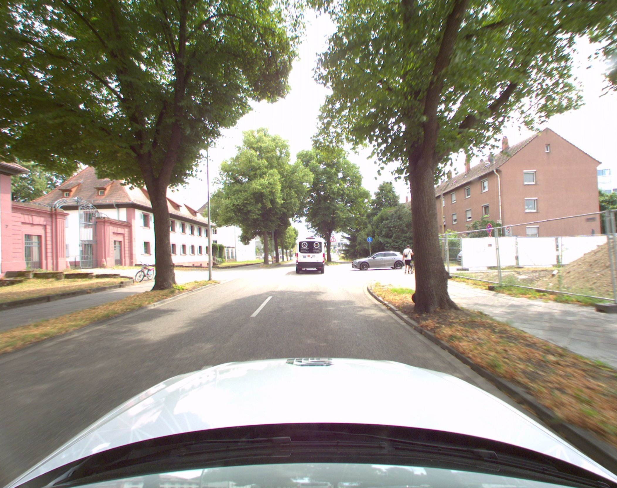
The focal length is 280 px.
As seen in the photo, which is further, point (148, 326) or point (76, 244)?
point (76, 244)

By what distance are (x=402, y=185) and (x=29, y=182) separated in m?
47.3

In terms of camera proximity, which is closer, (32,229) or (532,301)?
(532,301)

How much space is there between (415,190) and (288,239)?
174 ft

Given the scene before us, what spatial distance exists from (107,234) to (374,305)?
26499mm

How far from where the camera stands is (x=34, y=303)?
9182 millimetres

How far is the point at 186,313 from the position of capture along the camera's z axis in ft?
24.3

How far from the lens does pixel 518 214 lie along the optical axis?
28.3 meters

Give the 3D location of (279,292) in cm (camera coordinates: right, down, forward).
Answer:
(-111, 181, 1057)

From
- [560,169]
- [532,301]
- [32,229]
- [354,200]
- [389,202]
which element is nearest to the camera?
[532,301]

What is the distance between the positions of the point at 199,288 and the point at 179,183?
4.47 metres

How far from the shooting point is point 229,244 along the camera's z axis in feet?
227

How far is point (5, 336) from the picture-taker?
17.5 feet

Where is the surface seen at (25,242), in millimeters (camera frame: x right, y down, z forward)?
(-18379, -71, 18246)

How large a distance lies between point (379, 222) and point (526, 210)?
1530 centimetres

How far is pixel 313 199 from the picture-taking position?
47009mm

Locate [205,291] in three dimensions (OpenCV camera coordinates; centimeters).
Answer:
(-439, 199, 1197)

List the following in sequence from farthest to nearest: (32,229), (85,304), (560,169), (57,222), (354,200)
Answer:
(354,200), (560,169), (57,222), (32,229), (85,304)

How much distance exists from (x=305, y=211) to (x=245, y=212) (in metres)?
12.6

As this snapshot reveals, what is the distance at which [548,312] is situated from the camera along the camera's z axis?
5888 mm

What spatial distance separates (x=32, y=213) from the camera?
18715mm

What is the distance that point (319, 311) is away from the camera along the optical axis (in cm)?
712

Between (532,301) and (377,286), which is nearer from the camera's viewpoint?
(532,301)
